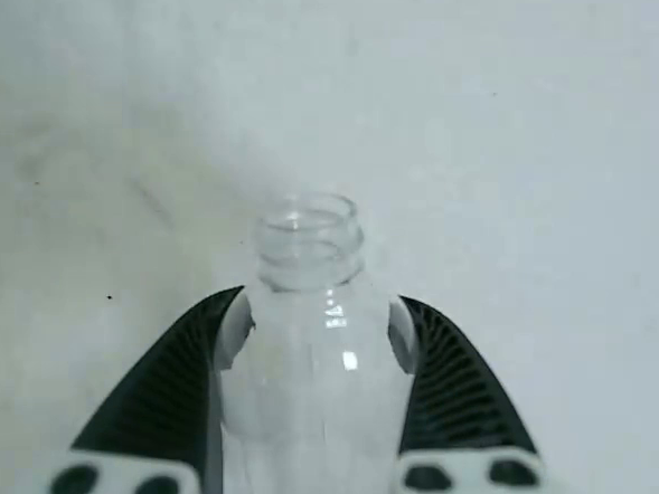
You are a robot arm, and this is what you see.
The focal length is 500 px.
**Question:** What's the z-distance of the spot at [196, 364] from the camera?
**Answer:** 10.5 cm.

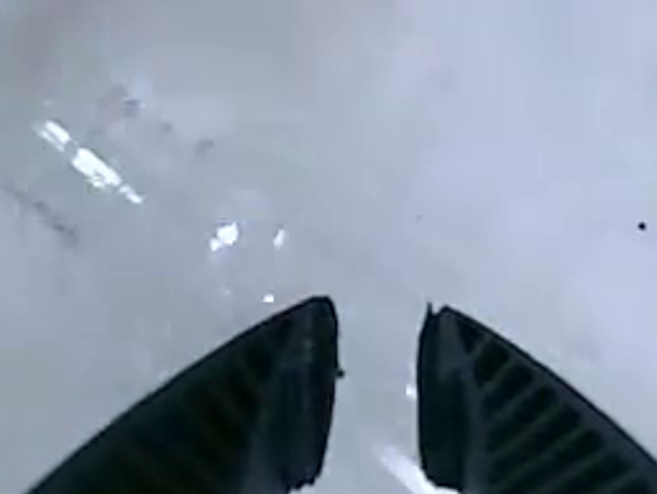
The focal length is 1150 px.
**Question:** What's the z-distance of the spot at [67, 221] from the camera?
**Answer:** 17.2 cm.

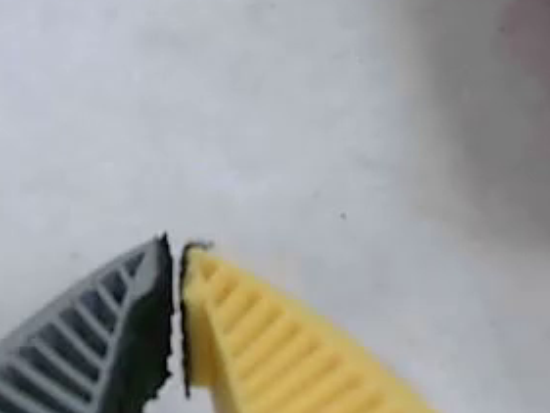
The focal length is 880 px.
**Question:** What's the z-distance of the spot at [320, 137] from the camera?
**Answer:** 21.8 cm.

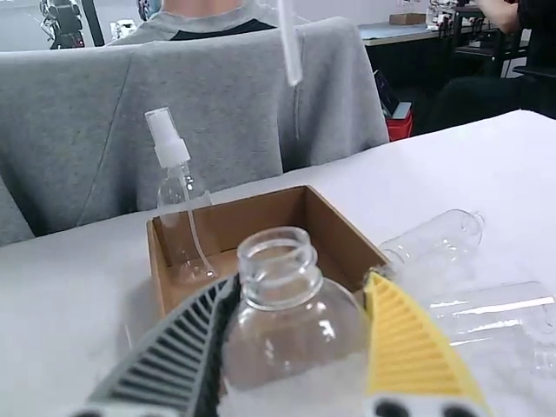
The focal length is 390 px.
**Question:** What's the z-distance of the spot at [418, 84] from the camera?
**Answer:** 216.6 cm.

